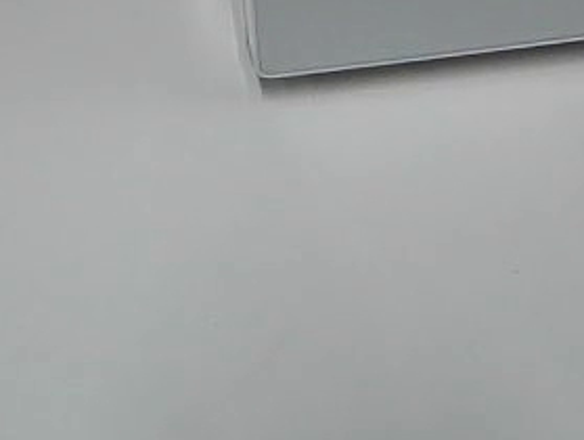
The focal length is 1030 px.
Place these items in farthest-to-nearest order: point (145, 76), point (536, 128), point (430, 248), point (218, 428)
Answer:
point (145, 76) > point (536, 128) > point (430, 248) > point (218, 428)

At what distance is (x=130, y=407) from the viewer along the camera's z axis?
414mm

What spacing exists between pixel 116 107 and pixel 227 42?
74 millimetres

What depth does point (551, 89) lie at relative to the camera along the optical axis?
0.518m

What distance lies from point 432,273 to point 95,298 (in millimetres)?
147

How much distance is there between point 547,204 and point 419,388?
0.374 ft

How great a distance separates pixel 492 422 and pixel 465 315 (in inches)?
1.97

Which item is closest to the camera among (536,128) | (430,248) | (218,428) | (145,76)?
(218,428)

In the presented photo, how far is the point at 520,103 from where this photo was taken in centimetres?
51.2

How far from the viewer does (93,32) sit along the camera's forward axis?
571mm

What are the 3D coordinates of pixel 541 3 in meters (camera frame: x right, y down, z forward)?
(0.120, -0.104, 0.495)

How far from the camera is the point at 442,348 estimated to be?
1.390ft

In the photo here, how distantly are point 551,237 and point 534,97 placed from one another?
0.090 m

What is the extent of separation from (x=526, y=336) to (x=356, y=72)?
176mm

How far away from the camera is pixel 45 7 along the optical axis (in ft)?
1.929

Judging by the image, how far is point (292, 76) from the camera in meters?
0.534

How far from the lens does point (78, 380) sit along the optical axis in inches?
16.70

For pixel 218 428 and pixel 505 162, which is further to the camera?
pixel 505 162

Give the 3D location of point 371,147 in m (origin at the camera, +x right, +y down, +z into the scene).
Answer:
(0.038, -0.035, 0.496)

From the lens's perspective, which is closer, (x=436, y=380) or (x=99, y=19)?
(x=436, y=380)

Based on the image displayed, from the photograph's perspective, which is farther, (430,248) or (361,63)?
(361,63)

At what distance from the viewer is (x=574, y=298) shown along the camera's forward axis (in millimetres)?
434

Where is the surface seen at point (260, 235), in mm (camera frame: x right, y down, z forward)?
(-14, 7, 468)
